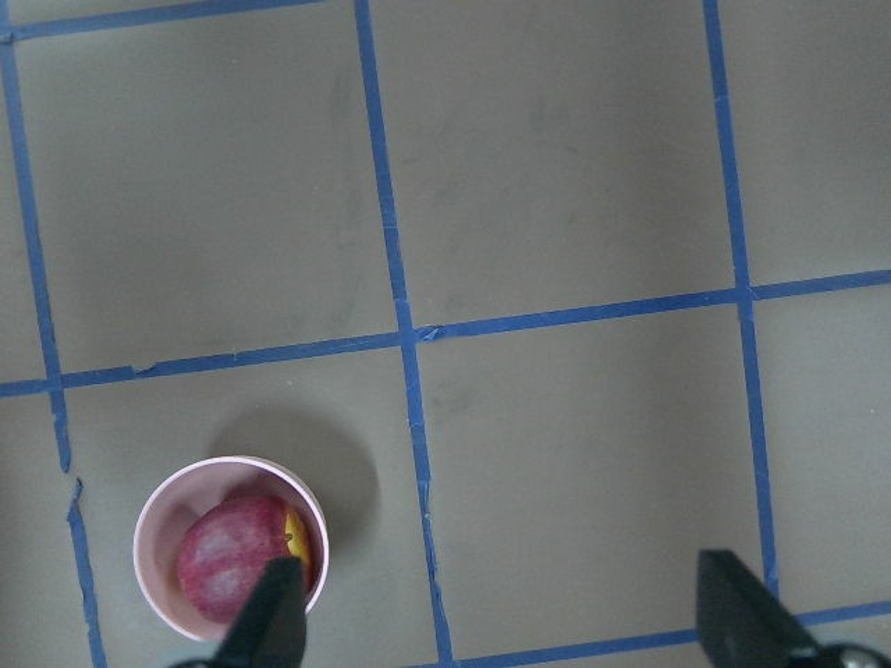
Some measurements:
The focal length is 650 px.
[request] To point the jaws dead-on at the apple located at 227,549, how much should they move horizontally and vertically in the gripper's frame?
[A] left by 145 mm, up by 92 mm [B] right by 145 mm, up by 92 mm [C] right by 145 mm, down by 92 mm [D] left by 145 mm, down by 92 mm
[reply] [D] left by 145 mm, down by 92 mm
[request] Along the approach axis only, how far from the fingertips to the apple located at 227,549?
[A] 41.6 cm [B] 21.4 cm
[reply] [B] 21.4 cm
